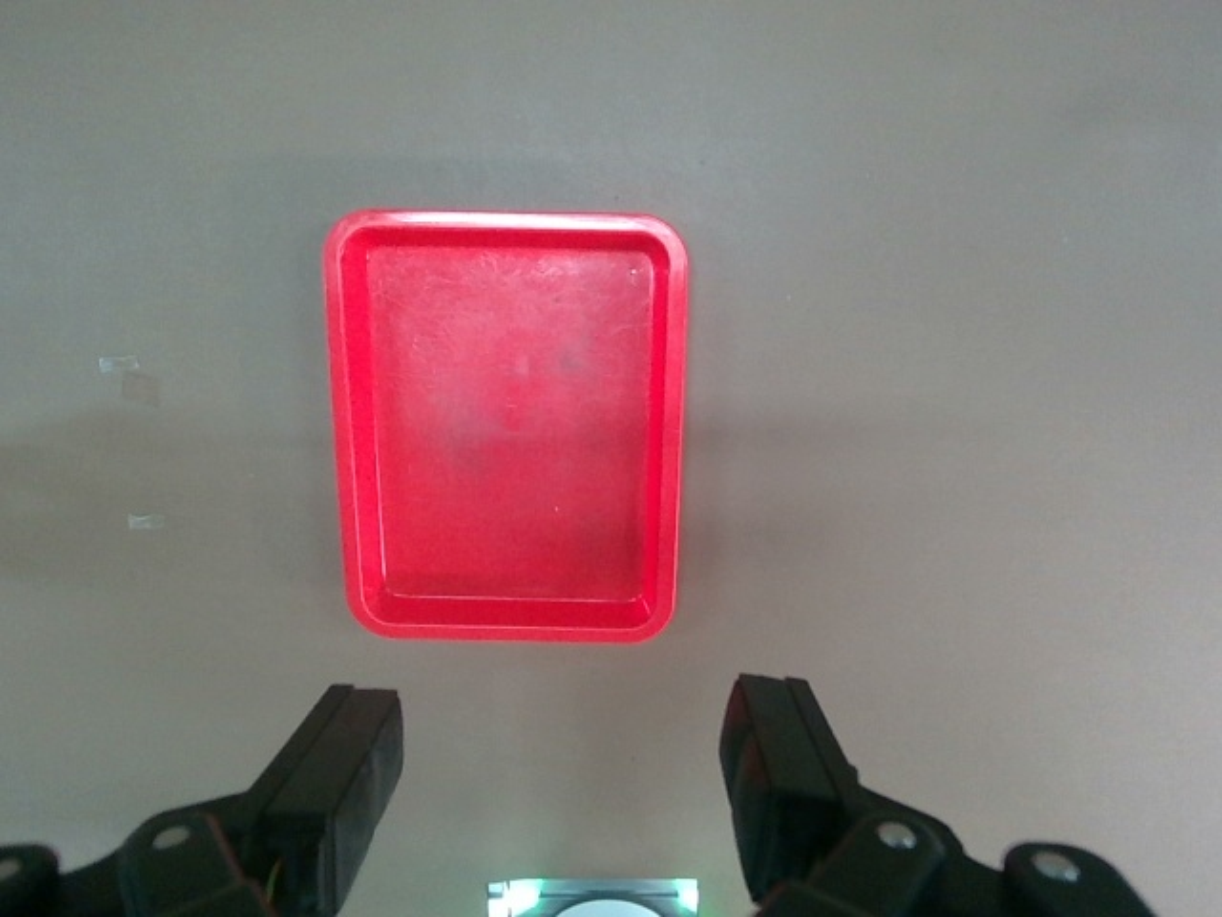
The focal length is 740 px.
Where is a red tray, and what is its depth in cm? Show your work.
Position in the image: (506, 344)
Edges: (501, 638), (506, 214)
Size in pixels = sqrt((506 - 501)**2 + (638 - 214)**2) = 424 px
Actual size ~ 32.9 cm
Distance from the camera = focal length * actual size / size in pixels = 740 * 32.9 / 424 = 57.4 cm
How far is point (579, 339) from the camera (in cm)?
57.1
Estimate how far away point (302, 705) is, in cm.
65.0
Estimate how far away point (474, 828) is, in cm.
67.9
